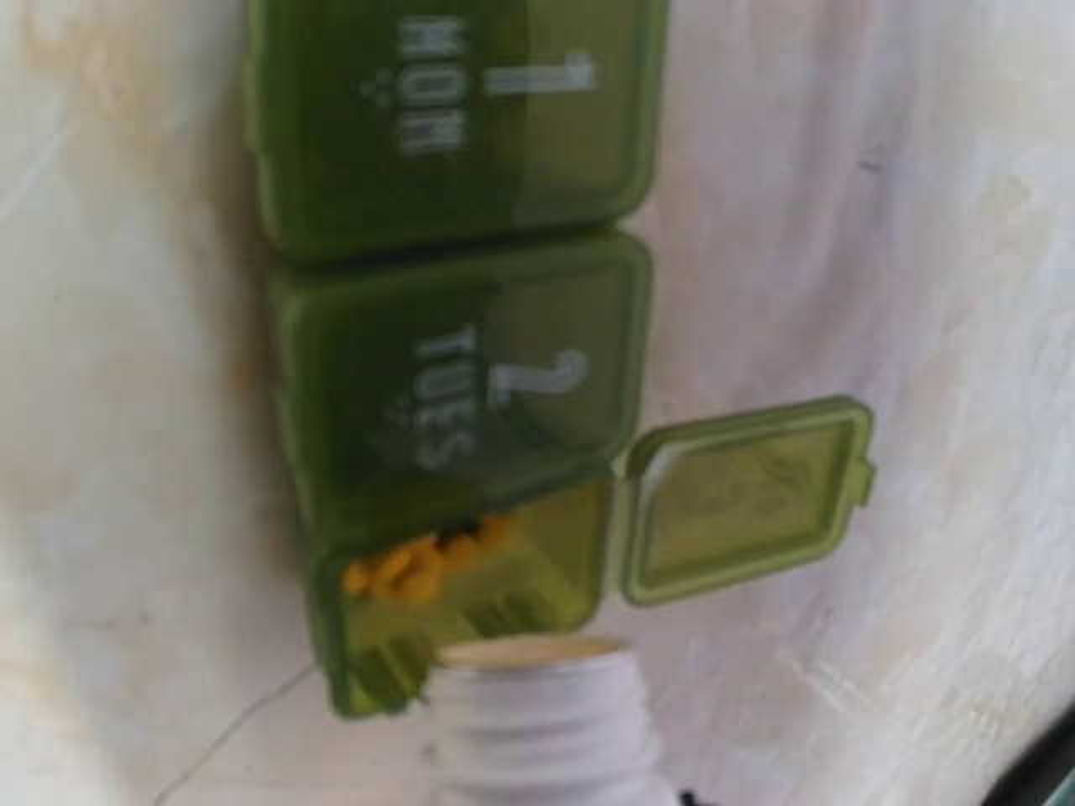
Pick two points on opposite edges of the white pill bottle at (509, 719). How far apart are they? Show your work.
True span ≈ 2.2 cm
Edges: (432, 719), (650, 719)
Apparent span = 650 - 432 = 218 px
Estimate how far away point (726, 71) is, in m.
0.117
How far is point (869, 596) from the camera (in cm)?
20.8
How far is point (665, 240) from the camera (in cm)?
12.4
